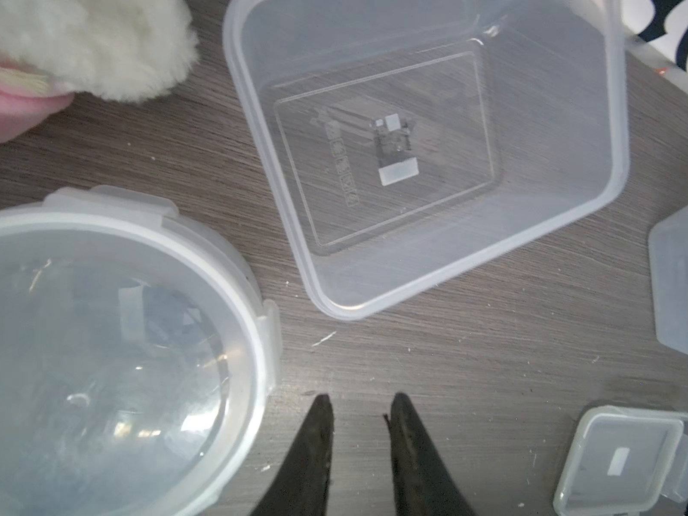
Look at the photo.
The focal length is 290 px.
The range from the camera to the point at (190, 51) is 5.8 in.
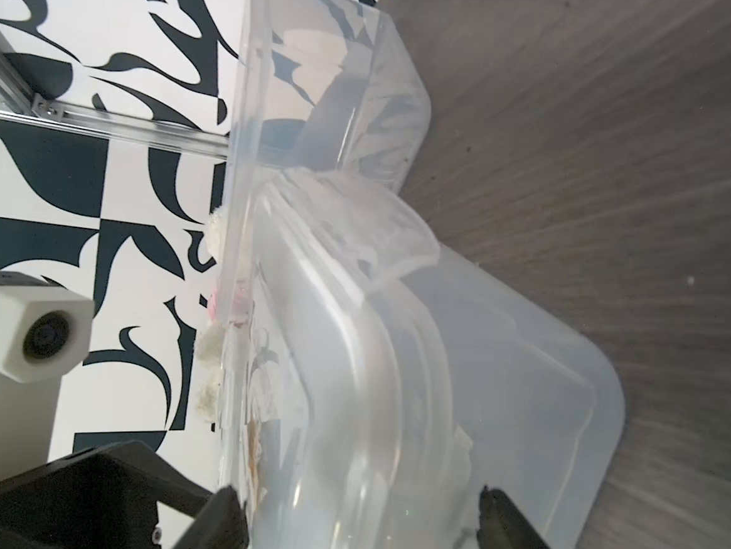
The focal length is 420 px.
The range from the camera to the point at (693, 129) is 4.1 in.
